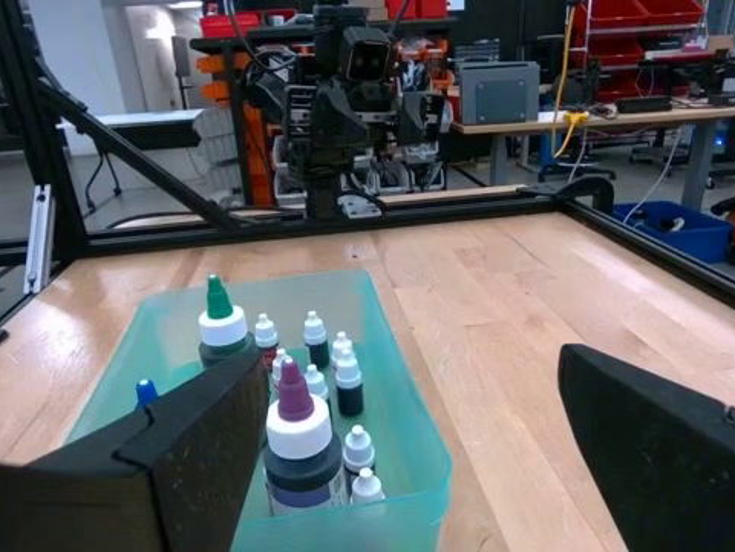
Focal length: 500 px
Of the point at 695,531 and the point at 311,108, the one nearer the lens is the point at 695,531.
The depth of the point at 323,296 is 17.3 inches.
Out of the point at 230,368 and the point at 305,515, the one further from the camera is the point at 305,515.
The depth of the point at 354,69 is 21.2 inches.
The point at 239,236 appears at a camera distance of 28.2 inches.
